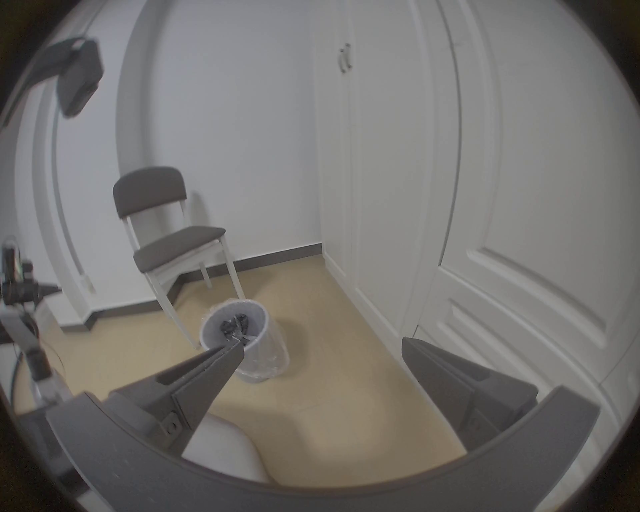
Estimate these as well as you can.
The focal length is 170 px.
Of point (260, 358) and point (291, 317), the more remote from the camera is point (291, 317).
Point (244, 380) is at a depth of 52 cm.
The estimated depth of point (335, 368) from the camera is 57 cm.
Comparing point (417, 330) and point (343, 360), the more distant object is point (343, 360).
Seen from the camera, point (176, 361) lies at a depth of 56 cm.
The direct distance between point (343, 360) and point (335, 368) works out to 5 cm.
